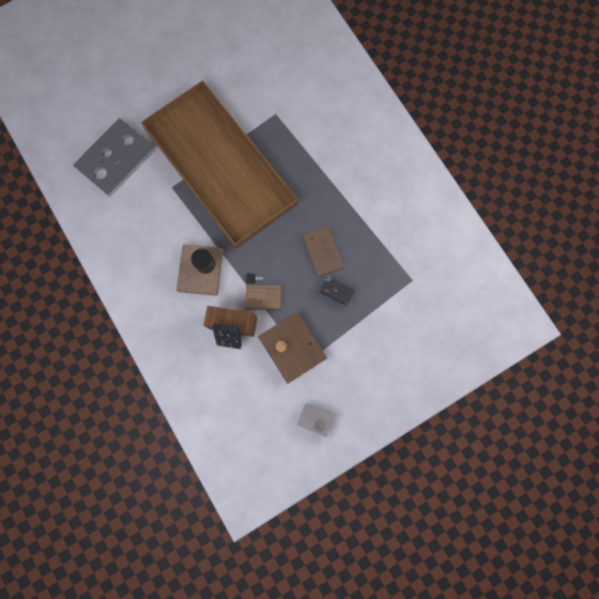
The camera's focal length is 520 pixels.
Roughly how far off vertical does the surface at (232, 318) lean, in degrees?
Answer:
90
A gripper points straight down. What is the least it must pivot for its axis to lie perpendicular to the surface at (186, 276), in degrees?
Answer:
0
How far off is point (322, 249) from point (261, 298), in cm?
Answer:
18.0
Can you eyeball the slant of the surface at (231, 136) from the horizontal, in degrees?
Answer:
0
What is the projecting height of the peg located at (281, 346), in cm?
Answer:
1.7
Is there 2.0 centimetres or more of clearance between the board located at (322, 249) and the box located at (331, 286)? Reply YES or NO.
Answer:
NO
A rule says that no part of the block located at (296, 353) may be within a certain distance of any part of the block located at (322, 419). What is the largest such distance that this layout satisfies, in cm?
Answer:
5.5
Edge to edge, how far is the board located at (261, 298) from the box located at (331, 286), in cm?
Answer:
8.7
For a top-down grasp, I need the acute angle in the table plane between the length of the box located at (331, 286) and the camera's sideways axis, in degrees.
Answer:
27
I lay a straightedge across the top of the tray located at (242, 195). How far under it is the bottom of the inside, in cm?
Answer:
2.7
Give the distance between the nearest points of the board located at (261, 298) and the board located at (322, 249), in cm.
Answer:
8.6
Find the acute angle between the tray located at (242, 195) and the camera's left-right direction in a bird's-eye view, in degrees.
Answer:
53
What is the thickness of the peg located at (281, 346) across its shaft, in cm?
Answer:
2.3
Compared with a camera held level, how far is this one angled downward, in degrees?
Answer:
80
